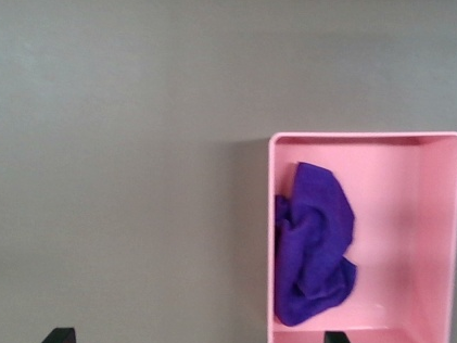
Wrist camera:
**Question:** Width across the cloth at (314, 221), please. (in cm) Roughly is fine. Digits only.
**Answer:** 10

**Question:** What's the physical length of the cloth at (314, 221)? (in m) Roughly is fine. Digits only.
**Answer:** 0.22

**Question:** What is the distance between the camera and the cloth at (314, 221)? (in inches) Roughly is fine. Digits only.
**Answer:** 23

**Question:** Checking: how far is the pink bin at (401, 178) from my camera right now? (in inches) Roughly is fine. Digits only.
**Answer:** 24

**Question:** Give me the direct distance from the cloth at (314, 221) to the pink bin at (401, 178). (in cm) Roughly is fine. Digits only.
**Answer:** 15

